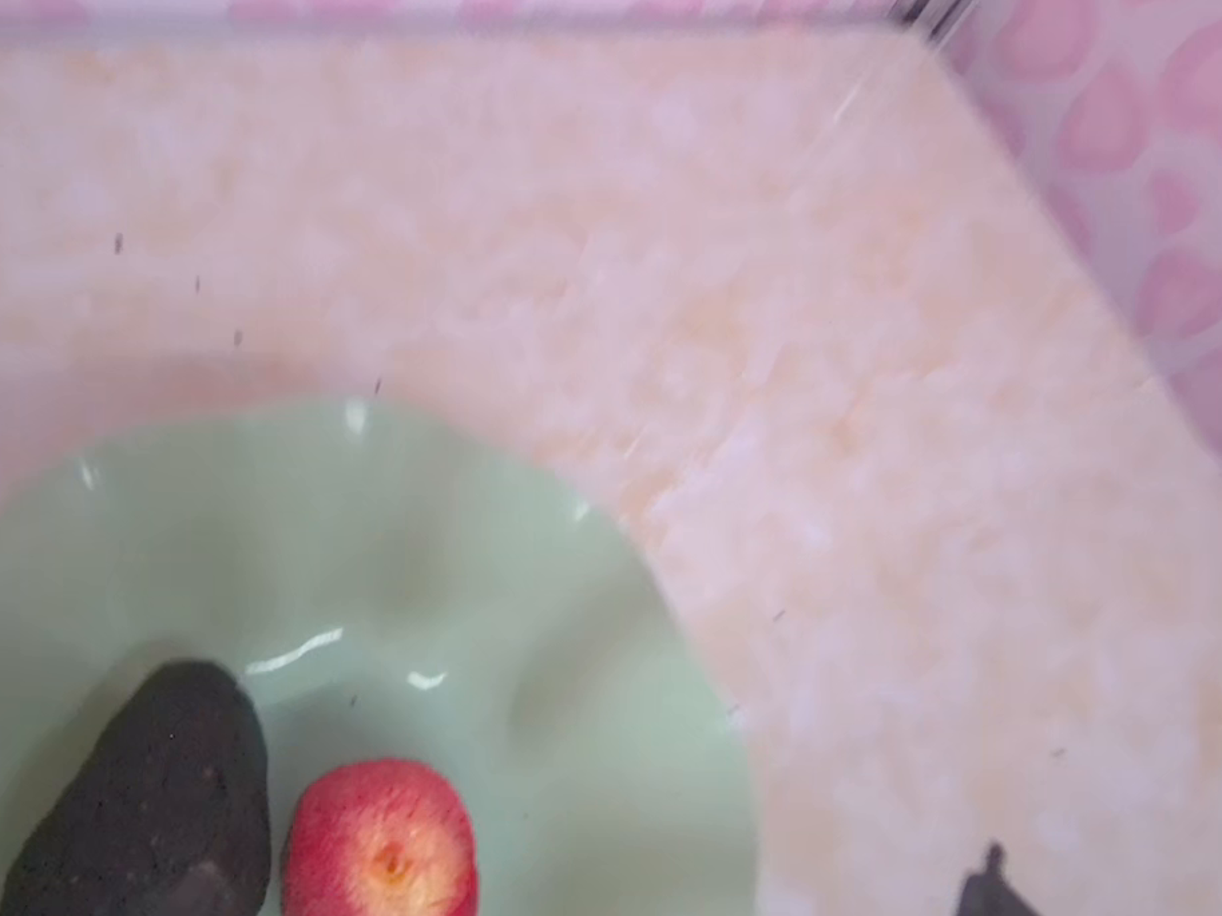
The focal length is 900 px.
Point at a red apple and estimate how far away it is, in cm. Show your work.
Location: (380, 877)
Edges: (285, 879), (477, 879)
Apparent size = 477 - 285 = 192 px
Physical size ≈ 4.7 cm
Depth = focal length · physical size / apparent size = 900 · 4.7 / 192 = 22.0 cm
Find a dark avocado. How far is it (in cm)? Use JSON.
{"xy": [142, 807], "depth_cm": 21.1}
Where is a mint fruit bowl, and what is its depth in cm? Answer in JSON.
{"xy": [587, 586], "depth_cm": 27.6}
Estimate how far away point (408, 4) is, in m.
0.466
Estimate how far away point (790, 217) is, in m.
0.471
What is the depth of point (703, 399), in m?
0.394
